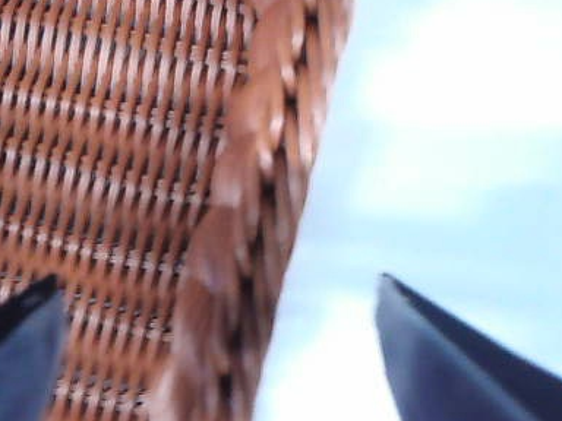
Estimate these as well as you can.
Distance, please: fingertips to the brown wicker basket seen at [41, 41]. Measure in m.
0.137 metres
